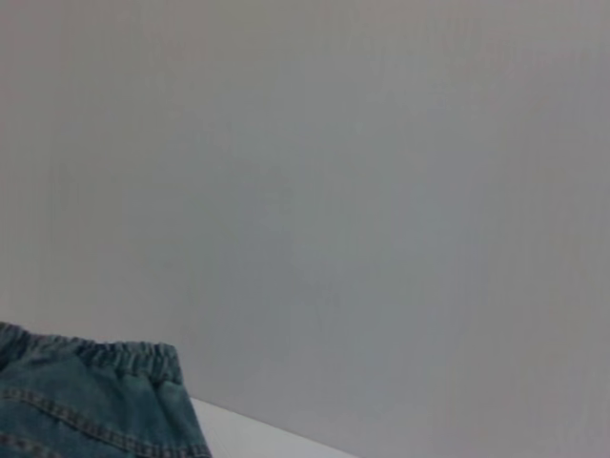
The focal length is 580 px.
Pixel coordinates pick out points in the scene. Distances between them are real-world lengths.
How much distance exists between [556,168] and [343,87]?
0.169 m

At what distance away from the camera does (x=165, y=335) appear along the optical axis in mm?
556

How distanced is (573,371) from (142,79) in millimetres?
440

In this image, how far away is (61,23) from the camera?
0.593 m

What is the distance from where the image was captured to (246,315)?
1.678ft

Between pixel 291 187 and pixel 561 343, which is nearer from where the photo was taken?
pixel 561 343

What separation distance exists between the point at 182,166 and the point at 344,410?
0.852 ft

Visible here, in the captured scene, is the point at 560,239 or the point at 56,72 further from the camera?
the point at 56,72

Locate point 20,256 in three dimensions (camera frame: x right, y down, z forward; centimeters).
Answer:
(-32.0, 2.9, 64.2)

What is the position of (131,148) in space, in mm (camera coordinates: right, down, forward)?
(-174, -79, 561)

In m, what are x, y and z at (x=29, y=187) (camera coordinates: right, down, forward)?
(-0.305, -0.046, 0.630)

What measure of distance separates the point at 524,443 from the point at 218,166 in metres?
0.328

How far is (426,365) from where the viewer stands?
438 millimetres

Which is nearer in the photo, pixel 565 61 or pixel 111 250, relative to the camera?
pixel 565 61

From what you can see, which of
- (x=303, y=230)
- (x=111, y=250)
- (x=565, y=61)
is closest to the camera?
(x=565, y=61)

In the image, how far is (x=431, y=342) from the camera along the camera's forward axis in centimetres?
43.5

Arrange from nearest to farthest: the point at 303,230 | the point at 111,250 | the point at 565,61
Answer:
1. the point at 565,61
2. the point at 303,230
3. the point at 111,250

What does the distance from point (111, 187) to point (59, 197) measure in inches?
2.88

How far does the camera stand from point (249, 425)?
1.625ft

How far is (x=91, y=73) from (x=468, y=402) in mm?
461

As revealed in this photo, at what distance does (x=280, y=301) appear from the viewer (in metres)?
0.494

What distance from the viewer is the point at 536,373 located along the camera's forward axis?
0.403 m

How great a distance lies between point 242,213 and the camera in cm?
50.6
